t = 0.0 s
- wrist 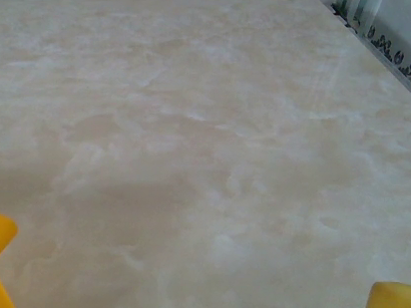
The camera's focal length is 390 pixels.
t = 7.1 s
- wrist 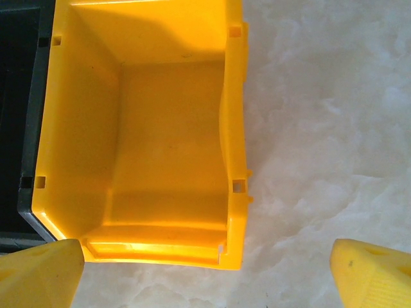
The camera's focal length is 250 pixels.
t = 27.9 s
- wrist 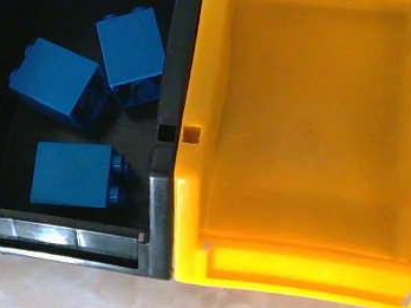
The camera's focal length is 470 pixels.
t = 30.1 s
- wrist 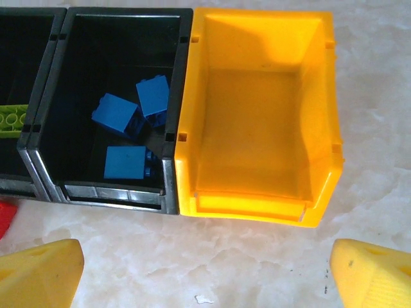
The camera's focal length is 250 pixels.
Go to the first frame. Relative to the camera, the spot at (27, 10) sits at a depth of 37.6 cm.
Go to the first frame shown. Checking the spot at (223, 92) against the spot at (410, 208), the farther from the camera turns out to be the spot at (223, 92).
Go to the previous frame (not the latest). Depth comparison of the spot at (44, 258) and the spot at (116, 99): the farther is the spot at (116, 99).
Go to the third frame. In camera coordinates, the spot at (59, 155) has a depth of 22.8 cm.
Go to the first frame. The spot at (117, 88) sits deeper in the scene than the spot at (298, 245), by 8.4 cm.
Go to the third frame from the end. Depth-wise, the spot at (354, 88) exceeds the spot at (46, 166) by 6.3 cm.
